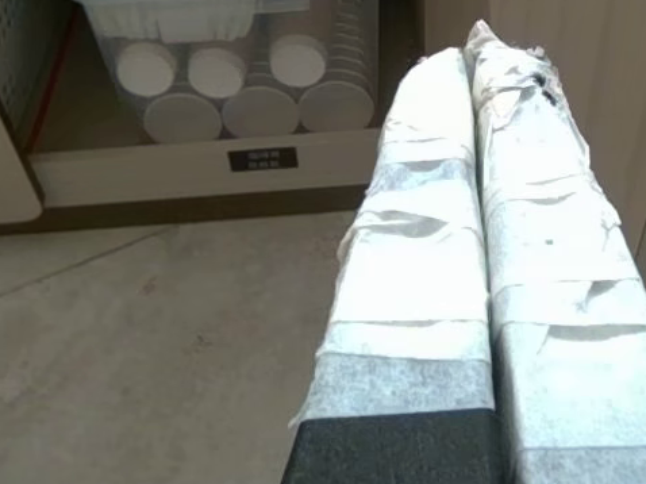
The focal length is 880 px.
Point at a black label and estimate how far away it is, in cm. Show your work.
Position in the image: (249, 160)
Opposite edges: (230, 161), (296, 157)
Apparent size = sqrt((296 - 230)**2 + (161 - 157)**2) = 66 px
Real size ~ 6.8 cm
Depth = focal length * real size / apparent size = 880 * 6.8 / 66 = 90.7 cm
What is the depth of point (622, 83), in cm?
33.9
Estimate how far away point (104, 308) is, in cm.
88.2
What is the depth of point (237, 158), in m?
0.89
